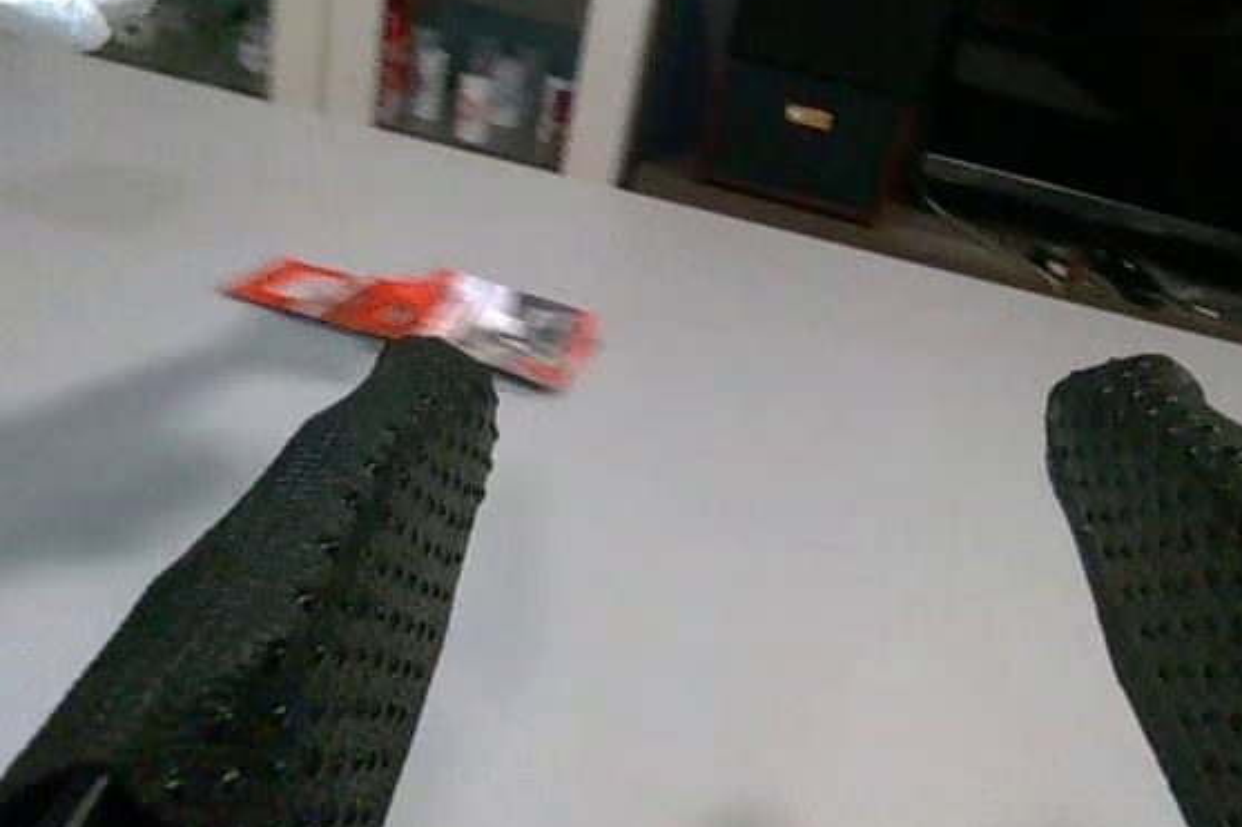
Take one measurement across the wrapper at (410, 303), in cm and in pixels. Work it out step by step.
Physical size ≈ 14.9 cm
Edge pixels: (272, 263), (589, 356)
Apparent size = √((589 − 272)² + (356 − 263)²) = 330 px
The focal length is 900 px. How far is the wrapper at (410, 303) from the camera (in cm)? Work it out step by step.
Distance = focal length × physical size ÷ apparent size = 900 × 14.9 ÷ 330 = 40.6 cm
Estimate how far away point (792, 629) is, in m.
0.27
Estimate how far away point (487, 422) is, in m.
0.10
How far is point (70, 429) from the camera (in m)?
0.27
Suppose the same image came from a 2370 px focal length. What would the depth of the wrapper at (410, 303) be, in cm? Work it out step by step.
Distance = focal length × physical size ÷ apparent size = 2370 × 14.9 ÷ 330 = 107.0 cm
